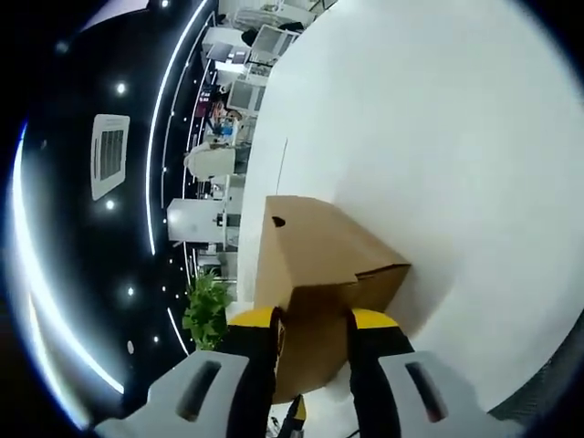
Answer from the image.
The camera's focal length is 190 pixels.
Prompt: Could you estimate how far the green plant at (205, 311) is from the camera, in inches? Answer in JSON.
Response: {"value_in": 24.2}

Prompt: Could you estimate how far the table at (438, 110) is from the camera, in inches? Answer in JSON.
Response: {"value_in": 4.4}

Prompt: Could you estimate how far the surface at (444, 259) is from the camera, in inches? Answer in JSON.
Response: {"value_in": 4.5}

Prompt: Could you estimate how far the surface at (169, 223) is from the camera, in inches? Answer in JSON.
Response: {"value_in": 172.0}

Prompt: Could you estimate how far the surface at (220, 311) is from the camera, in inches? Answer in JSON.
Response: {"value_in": 25.5}

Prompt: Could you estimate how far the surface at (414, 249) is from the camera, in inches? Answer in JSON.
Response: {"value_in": 5.5}

